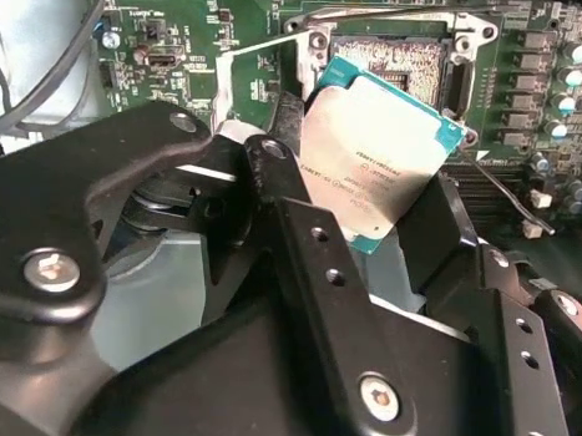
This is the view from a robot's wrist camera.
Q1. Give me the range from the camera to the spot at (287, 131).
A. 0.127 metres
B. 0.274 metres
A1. A

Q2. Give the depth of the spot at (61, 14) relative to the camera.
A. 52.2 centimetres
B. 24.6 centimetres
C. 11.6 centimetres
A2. B

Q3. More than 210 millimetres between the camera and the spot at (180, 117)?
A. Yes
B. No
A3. B

